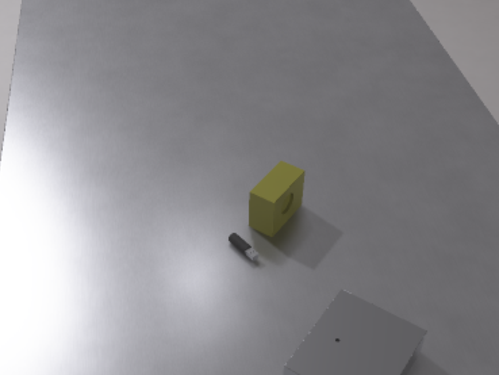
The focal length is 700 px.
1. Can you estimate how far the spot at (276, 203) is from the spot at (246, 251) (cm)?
5.7 centimetres
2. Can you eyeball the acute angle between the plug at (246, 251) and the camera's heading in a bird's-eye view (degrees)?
41°
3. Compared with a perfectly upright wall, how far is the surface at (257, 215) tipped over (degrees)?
0°
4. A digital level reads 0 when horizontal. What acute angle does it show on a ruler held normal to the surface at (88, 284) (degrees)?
90°
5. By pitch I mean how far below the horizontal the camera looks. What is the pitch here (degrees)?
42°
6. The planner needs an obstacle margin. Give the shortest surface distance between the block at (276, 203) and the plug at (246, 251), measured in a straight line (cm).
2.3 centimetres
